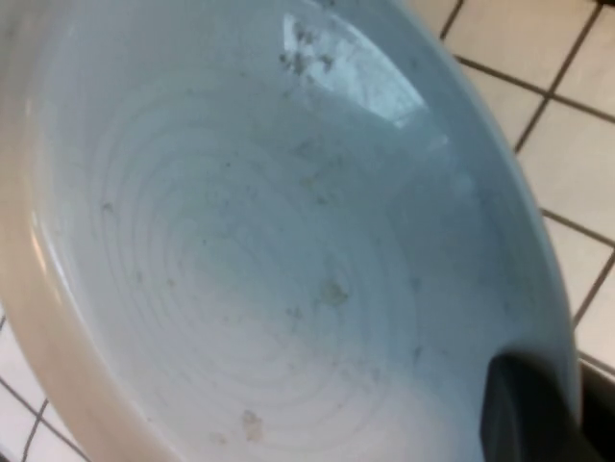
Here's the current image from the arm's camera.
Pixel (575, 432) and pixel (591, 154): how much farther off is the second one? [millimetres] 161
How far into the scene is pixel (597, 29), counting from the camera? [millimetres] 247
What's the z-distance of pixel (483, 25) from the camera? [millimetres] 265
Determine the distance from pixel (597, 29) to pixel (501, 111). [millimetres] 50
